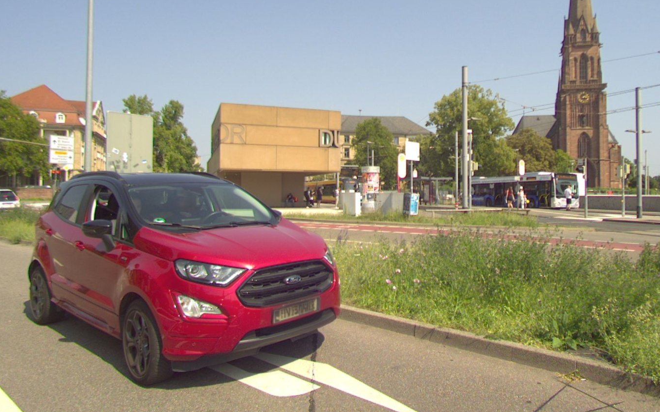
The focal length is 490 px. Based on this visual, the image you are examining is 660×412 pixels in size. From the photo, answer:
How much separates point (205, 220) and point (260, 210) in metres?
0.88

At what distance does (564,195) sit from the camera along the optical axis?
34.1 m

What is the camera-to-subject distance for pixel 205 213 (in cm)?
567

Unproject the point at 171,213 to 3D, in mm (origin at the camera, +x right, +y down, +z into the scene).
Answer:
(-1866, 76, 5992)

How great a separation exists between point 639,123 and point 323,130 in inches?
849

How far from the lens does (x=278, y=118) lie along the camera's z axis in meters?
36.8

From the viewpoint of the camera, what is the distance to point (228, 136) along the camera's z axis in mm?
35835

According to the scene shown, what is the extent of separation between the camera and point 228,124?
35.8m

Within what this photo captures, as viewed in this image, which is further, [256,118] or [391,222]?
[256,118]

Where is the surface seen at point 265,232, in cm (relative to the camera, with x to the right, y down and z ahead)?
(-55, 22, 424)

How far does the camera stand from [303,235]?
432 cm

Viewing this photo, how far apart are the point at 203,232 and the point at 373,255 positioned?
15.7 feet

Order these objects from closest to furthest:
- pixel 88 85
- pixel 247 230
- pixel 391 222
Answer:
1. pixel 247 230
2. pixel 88 85
3. pixel 391 222

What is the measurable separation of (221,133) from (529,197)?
964 inches

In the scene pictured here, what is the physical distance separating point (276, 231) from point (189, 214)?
1.68 metres

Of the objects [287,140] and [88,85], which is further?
[287,140]

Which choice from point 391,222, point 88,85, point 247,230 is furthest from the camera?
point 391,222

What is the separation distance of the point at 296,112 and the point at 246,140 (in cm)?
430

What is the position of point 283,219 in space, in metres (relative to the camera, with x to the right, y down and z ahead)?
(-0.46, 0.13, 4.86)

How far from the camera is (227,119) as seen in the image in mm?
35791

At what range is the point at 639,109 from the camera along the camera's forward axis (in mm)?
25530

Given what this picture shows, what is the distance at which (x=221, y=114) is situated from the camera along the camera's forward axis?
117ft

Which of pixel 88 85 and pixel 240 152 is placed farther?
pixel 240 152
